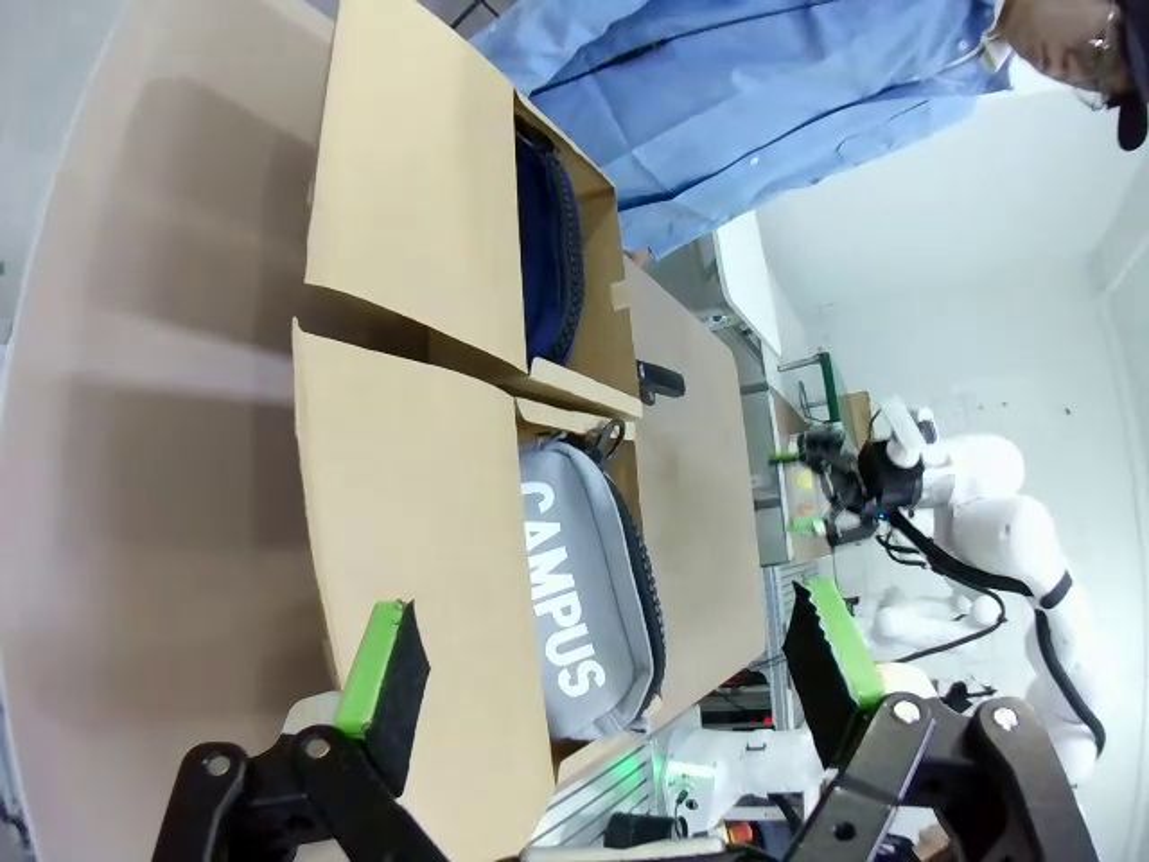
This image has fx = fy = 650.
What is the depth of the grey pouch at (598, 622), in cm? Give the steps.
Real size ≈ 18.9 cm
Endpoints: (575, 442), (613, 734)
Size in pixels = √((613 − 575)² + (734 − 442)²) = 294 px
Distance from the camera = focal length × real size ÷ size in pixels = 650 × 18.9 ÷ 294 = 41.8 cm
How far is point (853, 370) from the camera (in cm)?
326.4
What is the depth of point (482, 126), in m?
0.389
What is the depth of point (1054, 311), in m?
2.612
